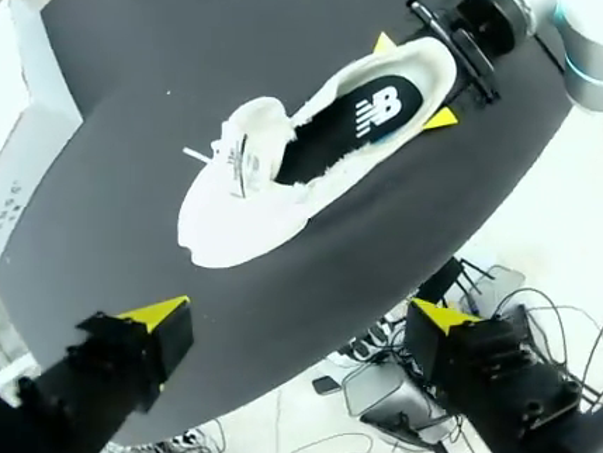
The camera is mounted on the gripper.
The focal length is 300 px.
Along the camera's viewing axis, the spot at (383, 286) is 31.8 cm out.
Along the camera's viewing axis, the spot at (211, 411) is 33.8 cm out.
Seen from the camera, the spot at (293, 76) lies at a depth of 28.7 cm.
Looking through the camera, the spot at (134, 33) is about 27.1 cm away.
The z-distance from the camera to the spot at (543, 286) is 117.4 cm.
